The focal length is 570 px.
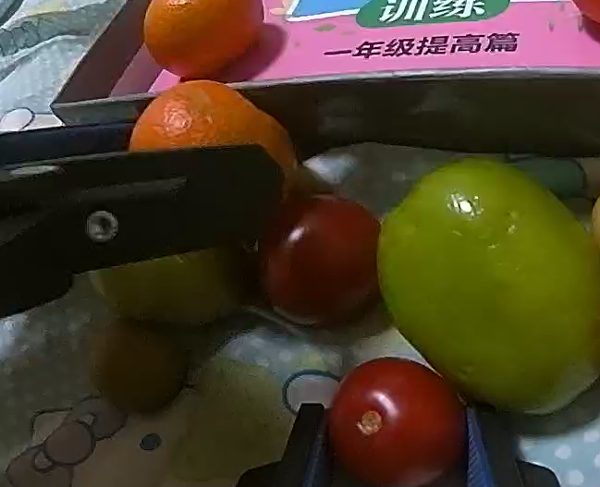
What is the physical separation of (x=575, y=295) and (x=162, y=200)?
7.3 cm

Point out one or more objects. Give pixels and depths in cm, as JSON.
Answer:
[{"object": "big green fruit", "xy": [494, 283], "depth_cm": 9.4}, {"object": "small red tomato", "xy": [397, 423], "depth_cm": 10.1}]

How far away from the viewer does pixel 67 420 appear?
0.497 feet

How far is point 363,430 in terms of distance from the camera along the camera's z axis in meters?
0.10

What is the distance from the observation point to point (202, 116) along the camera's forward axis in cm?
11.6

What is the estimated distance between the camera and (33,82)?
0.28m

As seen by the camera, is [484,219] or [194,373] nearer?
[484,219]

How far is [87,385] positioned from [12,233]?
10.4 centimetres

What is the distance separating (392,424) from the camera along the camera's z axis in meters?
0.10

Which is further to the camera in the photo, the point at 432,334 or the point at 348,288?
the point at 348,288

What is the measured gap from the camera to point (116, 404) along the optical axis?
0.469ft

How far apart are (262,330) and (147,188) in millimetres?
63

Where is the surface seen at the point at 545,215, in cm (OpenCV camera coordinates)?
(4.4, -0.5, 9.5)

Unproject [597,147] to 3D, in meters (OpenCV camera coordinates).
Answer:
(0.063, -0.021, 0.108)

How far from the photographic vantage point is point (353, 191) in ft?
0.45

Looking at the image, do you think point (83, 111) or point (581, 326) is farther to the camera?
point (83, 111)

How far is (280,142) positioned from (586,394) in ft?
0.27

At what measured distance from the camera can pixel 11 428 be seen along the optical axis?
15.7 centimetres
